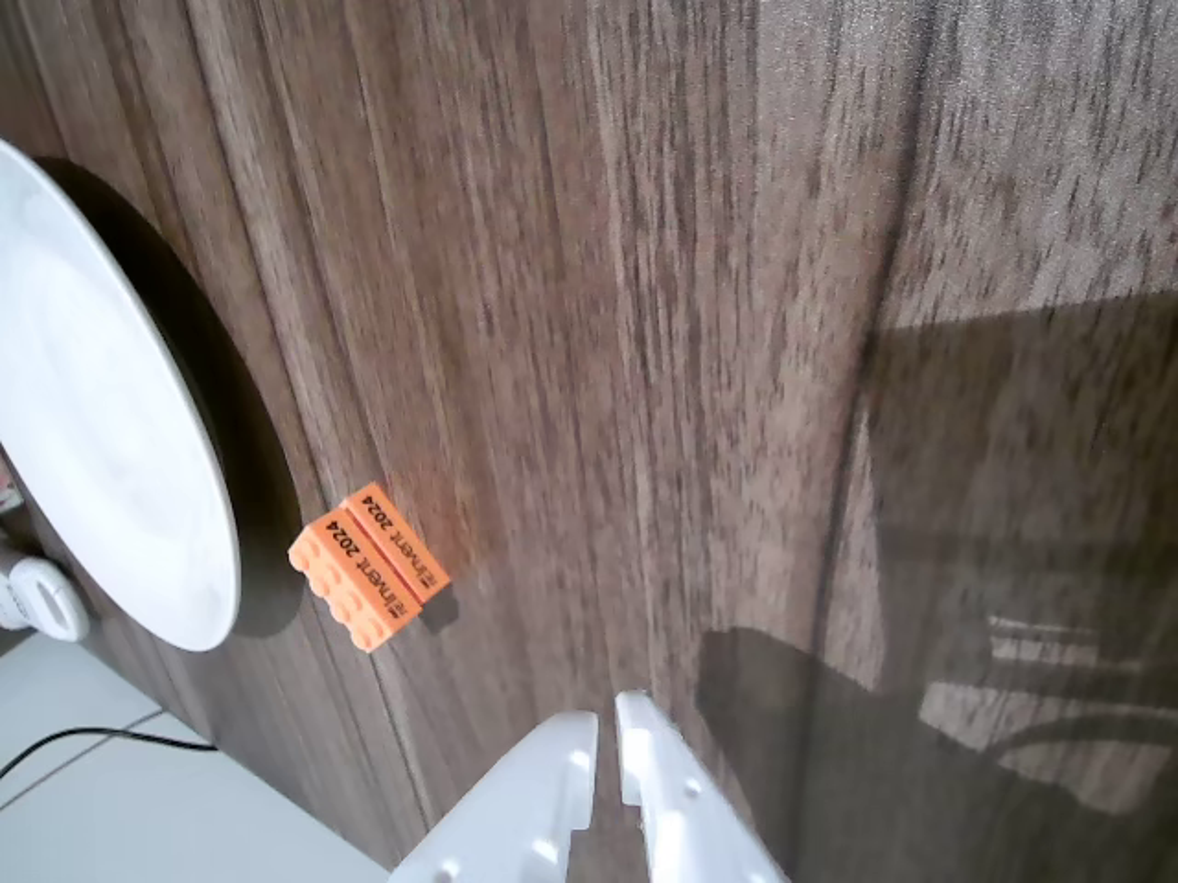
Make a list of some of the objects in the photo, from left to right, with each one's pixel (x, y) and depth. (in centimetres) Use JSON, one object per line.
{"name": "white plastic device", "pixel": [34, 593], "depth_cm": 45.4}
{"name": "white plate", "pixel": [103, 431], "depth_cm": 26.4}
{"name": "orange toy brick", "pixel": [361, 589], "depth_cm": 15.9}
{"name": "orange toy brick", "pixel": [374, 512], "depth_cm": 17.3}

